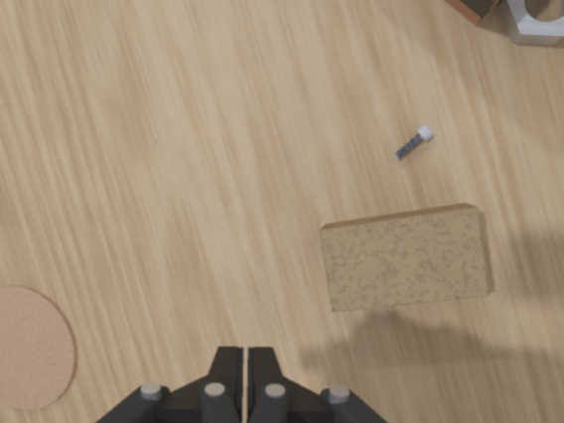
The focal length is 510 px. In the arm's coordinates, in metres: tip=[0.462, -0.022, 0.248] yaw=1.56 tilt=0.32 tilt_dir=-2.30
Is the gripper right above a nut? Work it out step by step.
Nut: pixel (527, 26)
Going straight down, the gripper lands at: (311, 273)
Offset right in the image ≈ 0.098 m
Offset up in the image ≈ 0.126 m
Image right, in the arm's axes = (cos(yaw), sin(yaw)) = (cos(1.56), sin(1.56)) = (0.011, 1.000)
Image up, in the arm's axes = (-sin(yaw), cos(yaw)) = (-1.000, 0.011)
Move = offset right × image right + offset up × image up = 0.098 × (0.011, 1.000) + 0.126 × (-1.000, 0.011) = (-0.125, 0.099) m
New position = tip + move = (0.462, -0.022) + (-0.125, 0.099) = (0.337, 0.077) m
Distance to move = √((-0.125)² + 0.099²) = 0.159 m
Lined up (within 0.02 m)? 0.159 ≥ 0.02, so no
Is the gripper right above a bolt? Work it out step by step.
Bolt: pixel (414, 141)
Going straight down, the gripper lands at: (311, 273)
Offset right in the image ≈ 0.051 m
Offset up in the image ≈ 0.075 m
Image right, in the arm's axes = (cos(yaw), sin(yaw)) = (cos(1.56), sin(1.56)) = (0.011, 1.000)
Image up, in the arm's axes = (-sin(yaw), cos(yaw)) = (-1.000, 0.011)
Move = offset right × image right + offset up × image up = 0.051 × (0.011, 1.000) + 0.075 × (-1.000, 0.011) = (-0.074, 0.052) m
New position = tip + move = (0.462, -0.022) + (-0.074, 0.052) = (0.388, 0.030) m
Distance to move = √((-0.074)² + 0.052²) = 0.090 m
Lined up (within 0.02 m)? 0.090 ≥ 0.02, so no
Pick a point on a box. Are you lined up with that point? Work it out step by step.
Box: pixel (405, 258)
Going straight down, the gripper lands at: (311, 273)
Offset right in the image ≈ 0.049 m
Offset up in the image ≈ 0.018 m
Image right, in the arm's axes = (cos(yaw), sin(yaw)) = (cos(1.56), sin(1.56)) = (0.011, 1.000)
Image up, in the arm's axes = (-sin(yaw), cos(yaw)) = (-1.000, 0.011)
Move = offset right × image right + offset up × image up = 0.049 × (0.011, 1.000) + 0.018 × (-1.000, 0.011) = (-0.017, 0.049) m
New position = tip + move = (0.462, -0.022) + (-0.017, 0.049) = (0.445, 0.027) m
Distance to move = √((-0.017)² + 0.049²) = 0.052 m
Lined up (within 0.02 m)? 0.052 ≥ 0.02, so no
